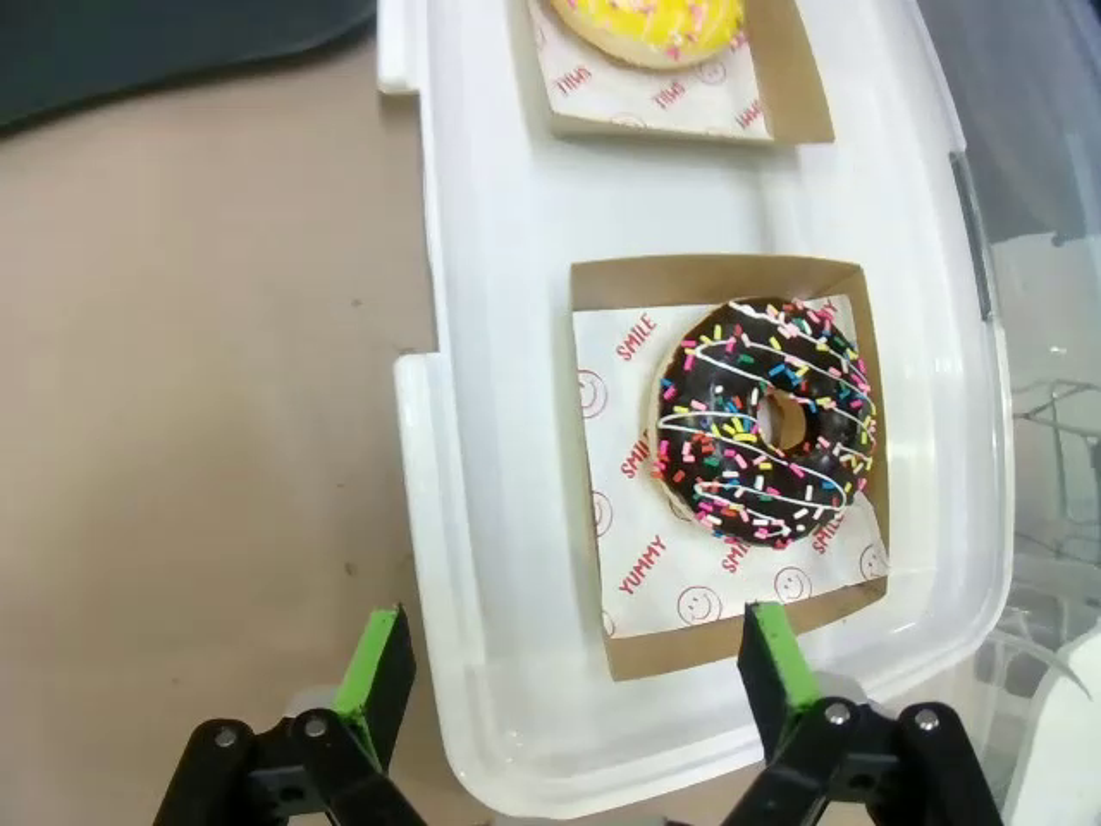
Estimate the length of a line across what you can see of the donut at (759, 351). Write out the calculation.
Physical size ≈ 8.4 cm
Opposite edges: (751, 542), (775, 299)
Apparent size = sqrt((775 - 751)^2 + (542 - 299)^2) = 244 px
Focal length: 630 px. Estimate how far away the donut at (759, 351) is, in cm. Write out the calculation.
Depth = focal length * physical size / apparent size = 630 * 8.4 / 244 = 21.7 cm
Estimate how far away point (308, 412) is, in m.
0.212
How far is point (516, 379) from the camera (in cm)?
20.7
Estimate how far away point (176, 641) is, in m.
0.207
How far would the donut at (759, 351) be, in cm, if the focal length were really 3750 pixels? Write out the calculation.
Depth = focal length * physical size / apparent size = 3750 * 8.4 / 244 = 129.1 cm
